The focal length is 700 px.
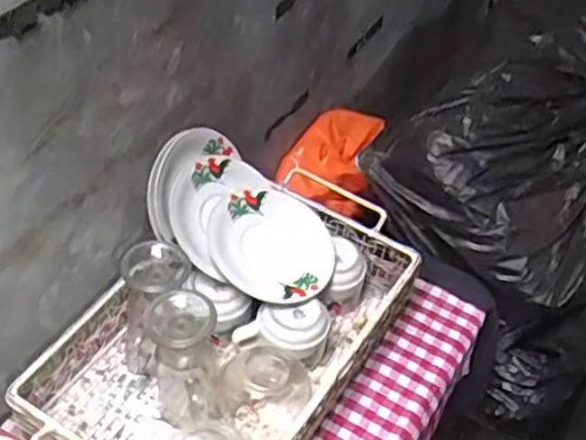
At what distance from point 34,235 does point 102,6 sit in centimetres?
20.3

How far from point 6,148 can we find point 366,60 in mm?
801

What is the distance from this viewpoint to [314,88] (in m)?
1.117

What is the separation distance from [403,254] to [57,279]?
39.2 centimetres

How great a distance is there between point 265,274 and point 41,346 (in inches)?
9.84

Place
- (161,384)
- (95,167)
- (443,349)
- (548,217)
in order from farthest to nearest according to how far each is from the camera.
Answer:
1. (548,217)
2. (443,349)
3. (161,384)
4. (95,167)

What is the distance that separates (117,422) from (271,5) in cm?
50.6

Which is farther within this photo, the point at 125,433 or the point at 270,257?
the point at 270,257

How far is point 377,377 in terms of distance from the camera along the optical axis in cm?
79.4

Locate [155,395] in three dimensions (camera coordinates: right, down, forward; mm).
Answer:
(-151, 191, 743)

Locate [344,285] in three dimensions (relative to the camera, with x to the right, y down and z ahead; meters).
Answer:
(0.059, 0.077, 0.814)

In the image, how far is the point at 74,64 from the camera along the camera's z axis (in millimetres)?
591

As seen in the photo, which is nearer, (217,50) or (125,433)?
(125,433)

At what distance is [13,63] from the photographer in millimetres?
524

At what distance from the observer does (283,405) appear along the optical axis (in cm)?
73.8

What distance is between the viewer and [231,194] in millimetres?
802

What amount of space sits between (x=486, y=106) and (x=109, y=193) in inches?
18.58

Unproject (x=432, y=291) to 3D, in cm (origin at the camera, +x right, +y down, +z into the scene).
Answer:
(17.4, 9.1, 89.1)

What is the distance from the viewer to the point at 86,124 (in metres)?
0.638

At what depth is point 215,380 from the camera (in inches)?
29.00

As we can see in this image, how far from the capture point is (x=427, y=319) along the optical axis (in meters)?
0.866

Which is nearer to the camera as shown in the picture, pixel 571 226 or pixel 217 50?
pixel 217 50

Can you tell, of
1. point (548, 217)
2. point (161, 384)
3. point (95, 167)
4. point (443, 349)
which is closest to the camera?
point (95, 167)
